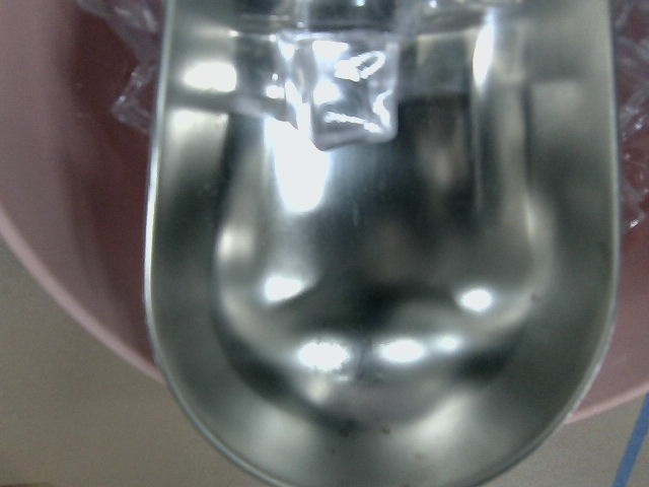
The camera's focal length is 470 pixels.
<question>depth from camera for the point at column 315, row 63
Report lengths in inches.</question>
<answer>Somewhere near 3.9 inches.</answer>
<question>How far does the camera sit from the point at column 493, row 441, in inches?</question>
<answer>The depth is 4.1 inches.</answer>
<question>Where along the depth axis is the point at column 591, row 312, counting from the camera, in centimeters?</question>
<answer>9.8 centimeters.</answer>
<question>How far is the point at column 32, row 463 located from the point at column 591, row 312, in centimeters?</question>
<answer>About 26.4 centimeters apart.</answer>
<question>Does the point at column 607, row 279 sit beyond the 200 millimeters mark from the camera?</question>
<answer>No</answer>
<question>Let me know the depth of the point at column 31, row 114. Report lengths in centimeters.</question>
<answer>10.0 centimeters, roughly.</answer>
